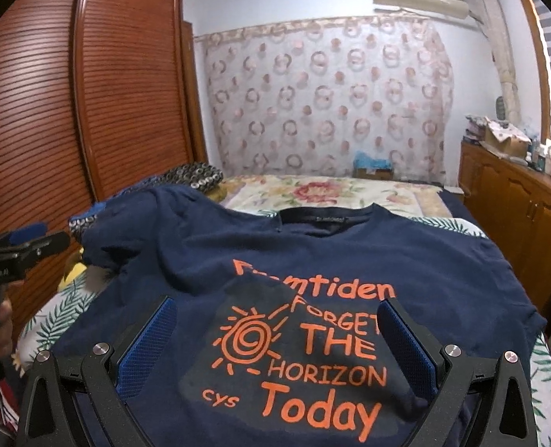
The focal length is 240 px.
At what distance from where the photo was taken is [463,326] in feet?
0.527

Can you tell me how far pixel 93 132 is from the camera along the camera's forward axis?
714 mm

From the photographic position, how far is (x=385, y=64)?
1.549 m

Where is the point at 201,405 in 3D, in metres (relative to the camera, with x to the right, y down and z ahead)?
(-0.058, 0.142, 0.143)

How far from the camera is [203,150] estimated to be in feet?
7.575

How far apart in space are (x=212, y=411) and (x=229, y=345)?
7.0 cm

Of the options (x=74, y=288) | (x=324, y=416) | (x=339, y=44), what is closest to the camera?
(x=324, y=416)

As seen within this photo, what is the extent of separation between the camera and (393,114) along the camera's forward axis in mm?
1729

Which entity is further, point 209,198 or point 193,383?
point 209,198

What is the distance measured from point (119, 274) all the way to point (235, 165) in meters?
2.199

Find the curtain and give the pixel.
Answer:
[327,98]

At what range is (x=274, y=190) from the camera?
54.58 inches

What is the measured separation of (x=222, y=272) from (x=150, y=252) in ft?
0.406

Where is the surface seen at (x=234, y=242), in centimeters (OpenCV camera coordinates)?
(-5.7, 2.7, 33.7)

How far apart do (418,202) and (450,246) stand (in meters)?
0.951

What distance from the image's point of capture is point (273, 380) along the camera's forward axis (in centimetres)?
16.4

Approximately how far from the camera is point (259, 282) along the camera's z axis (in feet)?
0.855

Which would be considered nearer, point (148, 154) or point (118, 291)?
point (118, 291)
